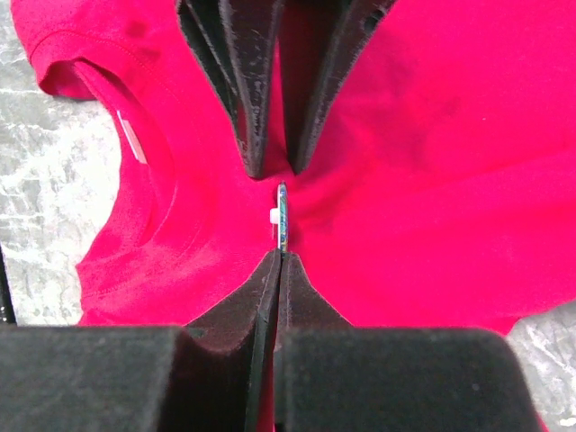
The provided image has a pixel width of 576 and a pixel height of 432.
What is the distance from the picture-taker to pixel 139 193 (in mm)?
234

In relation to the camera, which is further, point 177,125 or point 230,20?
point 177,125

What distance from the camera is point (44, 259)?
0.242m

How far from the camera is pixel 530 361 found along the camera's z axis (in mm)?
207

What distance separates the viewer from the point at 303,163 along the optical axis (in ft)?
0.613

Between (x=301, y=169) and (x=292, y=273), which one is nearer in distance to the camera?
(x=292, y=273)

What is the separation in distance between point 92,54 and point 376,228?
0.629ft

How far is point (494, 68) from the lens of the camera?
223mm

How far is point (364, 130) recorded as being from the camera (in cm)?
22.1

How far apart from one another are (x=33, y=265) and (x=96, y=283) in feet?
0.163

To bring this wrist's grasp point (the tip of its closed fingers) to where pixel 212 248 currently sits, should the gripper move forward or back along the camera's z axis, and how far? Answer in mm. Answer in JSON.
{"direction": "forward", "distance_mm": 72}

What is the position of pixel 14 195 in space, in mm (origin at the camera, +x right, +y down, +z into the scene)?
(-174, -13, 250)

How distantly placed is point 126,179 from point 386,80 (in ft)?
0.546

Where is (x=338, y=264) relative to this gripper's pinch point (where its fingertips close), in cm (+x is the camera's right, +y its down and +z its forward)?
(3.1, 0.9, 6.8)

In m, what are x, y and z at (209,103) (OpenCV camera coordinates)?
(-0.048, -0.069, 0.240)

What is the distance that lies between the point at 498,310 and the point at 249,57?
174 mm

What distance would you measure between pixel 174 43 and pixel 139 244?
0.424 feet

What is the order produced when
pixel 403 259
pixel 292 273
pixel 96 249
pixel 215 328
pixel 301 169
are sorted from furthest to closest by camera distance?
pixel 96 249 → pixel 403 259 → pixel 301 169 → pixel 292 273 → pixel 215 328

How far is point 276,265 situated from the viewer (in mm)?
130

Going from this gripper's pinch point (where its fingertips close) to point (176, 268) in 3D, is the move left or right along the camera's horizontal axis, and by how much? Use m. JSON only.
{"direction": "left", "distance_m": 0.060}

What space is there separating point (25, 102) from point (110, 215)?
0.336 ft

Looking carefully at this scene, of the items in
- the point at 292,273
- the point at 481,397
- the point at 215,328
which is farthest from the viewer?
the point at 292,273

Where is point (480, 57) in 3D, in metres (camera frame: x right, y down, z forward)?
(0.113, -0.093, 0.224)

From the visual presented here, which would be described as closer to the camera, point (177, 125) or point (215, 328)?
point (215, 328)

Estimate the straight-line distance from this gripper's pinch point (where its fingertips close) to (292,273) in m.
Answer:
0.030

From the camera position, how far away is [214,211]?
0.227 m

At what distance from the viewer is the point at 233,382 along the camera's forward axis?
0.049 m
